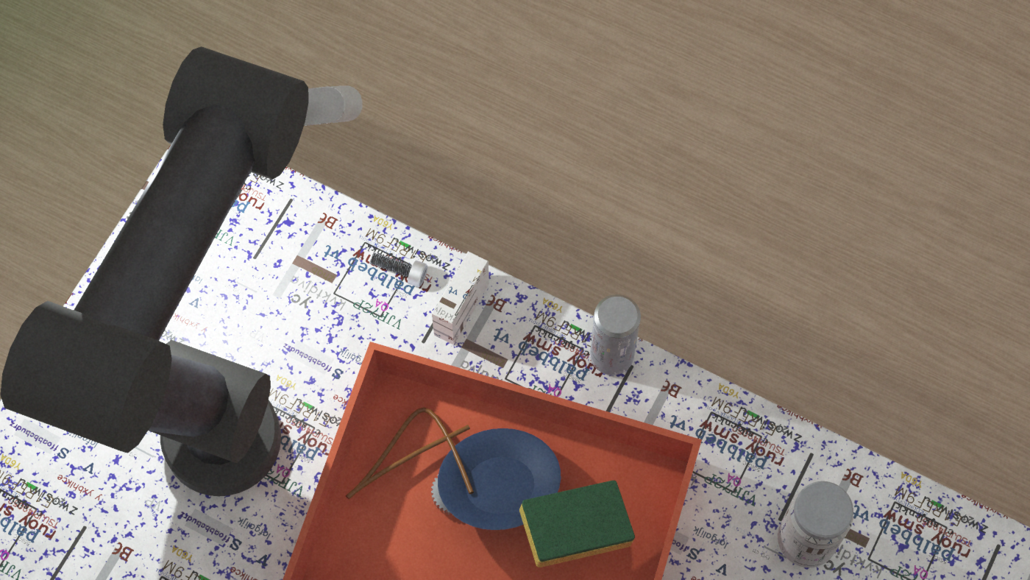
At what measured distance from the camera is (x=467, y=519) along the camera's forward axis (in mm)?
2091

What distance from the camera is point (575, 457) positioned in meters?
2.172

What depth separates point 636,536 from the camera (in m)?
2.136

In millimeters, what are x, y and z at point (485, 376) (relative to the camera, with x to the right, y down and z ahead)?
(-34, 100, 2134)

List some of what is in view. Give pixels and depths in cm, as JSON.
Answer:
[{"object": "bolt", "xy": [403, 269], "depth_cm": 224.4}, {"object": "box", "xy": [460, 298], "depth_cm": 217.3}]

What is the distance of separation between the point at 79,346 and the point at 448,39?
174.1 centimetres

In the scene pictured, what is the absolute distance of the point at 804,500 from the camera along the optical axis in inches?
79.46

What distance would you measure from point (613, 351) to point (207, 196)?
0.568 m

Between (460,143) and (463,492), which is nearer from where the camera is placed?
(463,492)

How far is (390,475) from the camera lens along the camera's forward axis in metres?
2.164

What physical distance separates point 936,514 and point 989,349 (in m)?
0.956

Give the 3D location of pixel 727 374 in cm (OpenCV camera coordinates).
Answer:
(34.9, 13.8, 302.8)

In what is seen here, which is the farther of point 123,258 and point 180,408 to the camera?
point 180,408

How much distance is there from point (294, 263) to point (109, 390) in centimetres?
68.1

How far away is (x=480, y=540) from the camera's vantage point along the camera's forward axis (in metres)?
2.134

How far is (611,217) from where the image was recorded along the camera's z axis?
313.5 cm

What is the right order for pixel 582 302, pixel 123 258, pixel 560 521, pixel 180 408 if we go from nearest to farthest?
pixel 123 258, pixel 180 408, pixel 560 521, pixel 582 302

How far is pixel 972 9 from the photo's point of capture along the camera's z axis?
10.793ft
